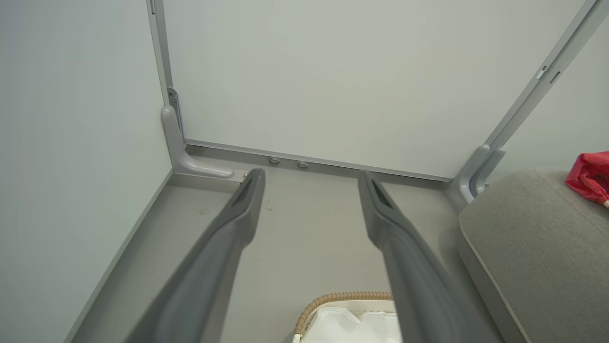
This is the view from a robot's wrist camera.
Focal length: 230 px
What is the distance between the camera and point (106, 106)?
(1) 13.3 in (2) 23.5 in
1

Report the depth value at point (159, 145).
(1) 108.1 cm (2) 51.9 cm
2

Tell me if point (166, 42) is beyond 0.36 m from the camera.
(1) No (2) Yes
2

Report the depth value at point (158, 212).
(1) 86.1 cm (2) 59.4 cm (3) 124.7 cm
2

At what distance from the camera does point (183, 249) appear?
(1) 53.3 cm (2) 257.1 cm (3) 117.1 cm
1

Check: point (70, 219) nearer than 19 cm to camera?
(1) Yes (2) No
2

